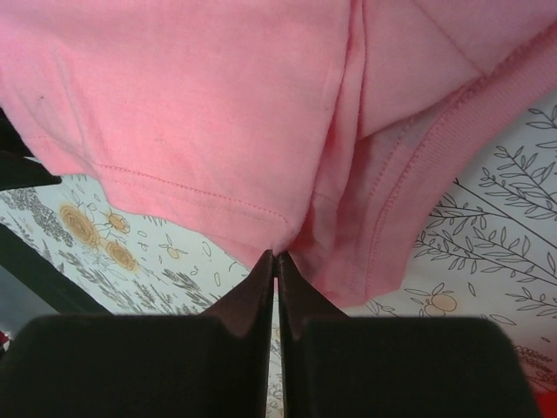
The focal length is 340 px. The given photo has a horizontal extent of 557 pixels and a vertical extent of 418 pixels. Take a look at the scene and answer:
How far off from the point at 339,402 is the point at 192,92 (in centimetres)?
12.0

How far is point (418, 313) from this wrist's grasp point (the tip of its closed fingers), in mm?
71

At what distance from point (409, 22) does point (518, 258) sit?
89 mm

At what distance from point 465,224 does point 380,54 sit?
0.221 ft

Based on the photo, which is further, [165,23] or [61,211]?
[61,211]

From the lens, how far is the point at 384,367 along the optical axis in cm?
3.1

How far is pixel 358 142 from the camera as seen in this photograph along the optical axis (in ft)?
0.386

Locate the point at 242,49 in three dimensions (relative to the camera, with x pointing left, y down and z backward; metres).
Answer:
(0.012, -0.053, -0.109)

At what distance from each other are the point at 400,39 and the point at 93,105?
124mm

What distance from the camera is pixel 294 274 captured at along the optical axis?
11.2cm

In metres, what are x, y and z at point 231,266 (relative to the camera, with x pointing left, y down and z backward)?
(0.028, 0.031, -0.202)

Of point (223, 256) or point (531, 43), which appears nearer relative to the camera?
point (531, 43)

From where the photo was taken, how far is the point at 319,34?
3.80 inches

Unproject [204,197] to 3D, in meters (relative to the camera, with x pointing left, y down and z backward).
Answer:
(0.033, -0.007, -0.149)

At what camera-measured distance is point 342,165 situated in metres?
0.119

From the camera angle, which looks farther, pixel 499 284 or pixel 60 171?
pixel 60 171

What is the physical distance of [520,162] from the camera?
0.338ft

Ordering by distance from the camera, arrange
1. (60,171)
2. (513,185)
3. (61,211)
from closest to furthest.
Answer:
(513,185) < (60,171) < (61,211)

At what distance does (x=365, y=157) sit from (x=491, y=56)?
47 millimetres

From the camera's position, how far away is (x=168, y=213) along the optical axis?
159mm

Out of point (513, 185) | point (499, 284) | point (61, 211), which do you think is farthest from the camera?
point (61, 211)

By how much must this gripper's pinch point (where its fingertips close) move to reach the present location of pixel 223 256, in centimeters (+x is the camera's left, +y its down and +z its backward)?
(3.1, 0.6, -5.1)

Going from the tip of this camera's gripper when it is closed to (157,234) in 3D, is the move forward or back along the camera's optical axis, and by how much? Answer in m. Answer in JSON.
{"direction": "forward", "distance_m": 0.071}

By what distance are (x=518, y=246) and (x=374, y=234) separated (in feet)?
0.159

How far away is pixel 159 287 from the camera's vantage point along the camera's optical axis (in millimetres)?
260

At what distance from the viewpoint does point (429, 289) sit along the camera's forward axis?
14.5cm

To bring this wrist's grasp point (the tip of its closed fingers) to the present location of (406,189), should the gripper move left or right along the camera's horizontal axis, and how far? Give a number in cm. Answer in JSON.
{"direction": "right", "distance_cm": 4.5}
